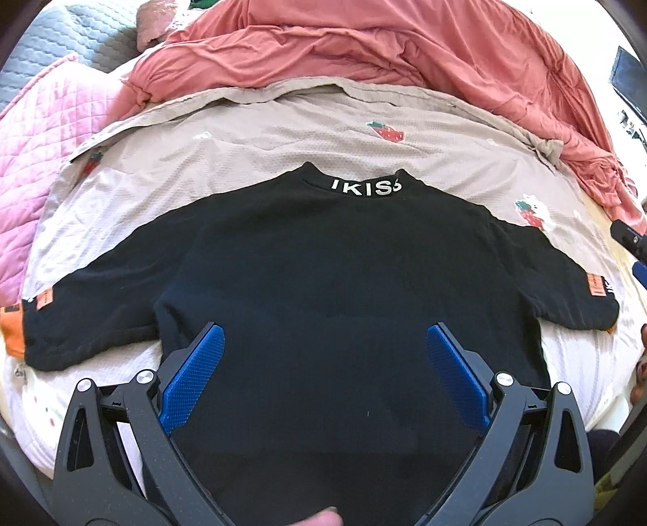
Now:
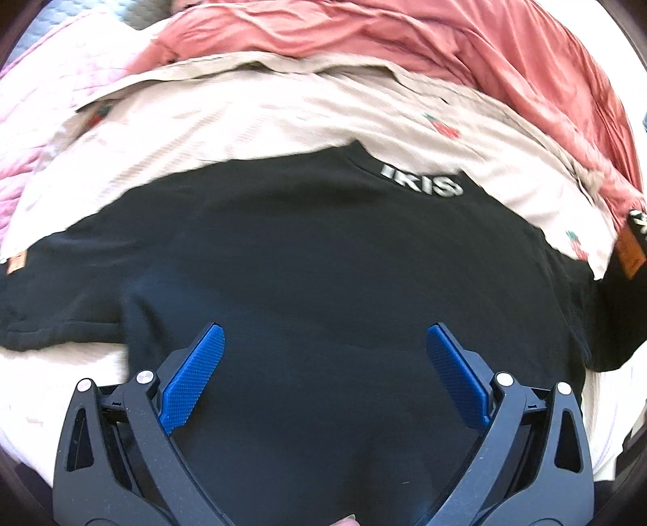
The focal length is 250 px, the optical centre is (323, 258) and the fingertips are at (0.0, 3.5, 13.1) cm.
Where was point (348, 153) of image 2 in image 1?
[303, 176]
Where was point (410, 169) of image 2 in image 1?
[356, 177]
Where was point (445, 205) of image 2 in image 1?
[386, 202]
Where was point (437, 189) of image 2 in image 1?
[377, 190]
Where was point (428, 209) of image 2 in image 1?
[373, 209]
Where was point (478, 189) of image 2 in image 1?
[417, 182]
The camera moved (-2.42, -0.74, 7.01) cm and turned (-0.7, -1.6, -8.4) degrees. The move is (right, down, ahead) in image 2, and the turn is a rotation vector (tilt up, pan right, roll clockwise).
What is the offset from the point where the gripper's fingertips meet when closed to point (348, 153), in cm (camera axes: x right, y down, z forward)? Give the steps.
Same point in image 1: (303, 176)
Lens distortion: too large to triangulate
Estimated depth: about 22.2 cm
Right of the camera: about 2.4 cm
Down from the camera: about -10.0 cm
Offset = (right, down, depth) - fingertips = (2.4, -10.0, 22.2) - (0.0, 3.5, 13.1) = (2.4, -13.5, 9.1) cm
Would closing now pinch that exact spot? no
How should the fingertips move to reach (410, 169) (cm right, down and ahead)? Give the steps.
Same point in image 1: (356, 177)
Lens distortion: too large to triangulate
Estimated depth: about 24.0 cm
Right of the camera: about 9.2 cm
Down from the camera: about -9.4 cm
Offset = (right, down, depth) - fingertips = (9.2, -9.4, 24.0) - (0.0, 3.5, 13.1) = (9.2, -12.9, 10.9) cm
Would closing now pinch that exact spot? no
